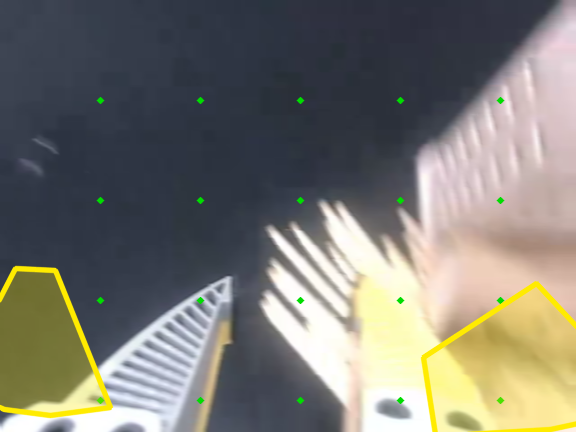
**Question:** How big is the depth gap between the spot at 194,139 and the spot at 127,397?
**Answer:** 201 mm

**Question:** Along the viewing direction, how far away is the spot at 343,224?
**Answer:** 260 mm

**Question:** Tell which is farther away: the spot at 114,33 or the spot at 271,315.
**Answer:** the spot at 114,33

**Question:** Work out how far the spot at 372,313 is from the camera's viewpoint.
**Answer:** 106 mm

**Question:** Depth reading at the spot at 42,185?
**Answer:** 280 mm

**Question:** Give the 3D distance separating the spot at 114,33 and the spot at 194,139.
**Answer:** 104 mm

